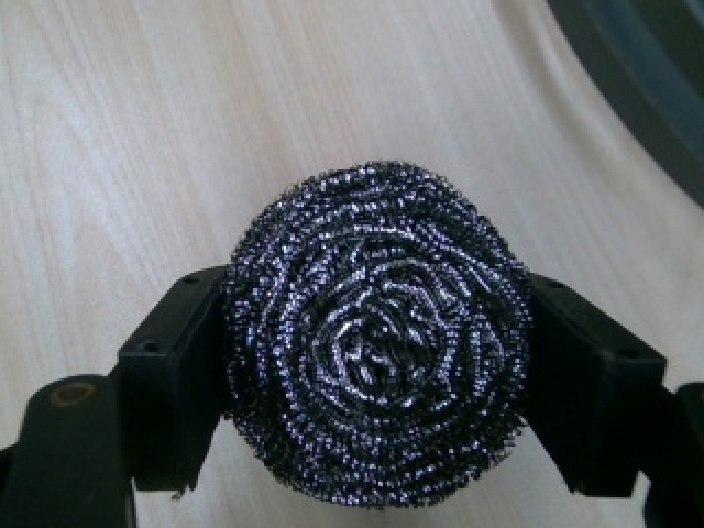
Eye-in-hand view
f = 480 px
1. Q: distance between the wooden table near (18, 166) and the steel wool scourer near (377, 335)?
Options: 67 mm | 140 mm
140 mm
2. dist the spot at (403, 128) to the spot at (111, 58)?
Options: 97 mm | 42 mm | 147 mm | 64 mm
97 mm
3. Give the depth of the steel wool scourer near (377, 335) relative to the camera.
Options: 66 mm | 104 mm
66 mm
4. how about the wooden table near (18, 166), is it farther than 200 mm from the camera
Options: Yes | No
No
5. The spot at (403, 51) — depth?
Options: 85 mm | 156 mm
156 mm
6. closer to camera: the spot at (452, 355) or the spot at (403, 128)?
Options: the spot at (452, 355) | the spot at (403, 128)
the spot at (452, 355)
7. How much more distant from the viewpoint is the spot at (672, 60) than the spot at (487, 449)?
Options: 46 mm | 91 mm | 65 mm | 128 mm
65 mm
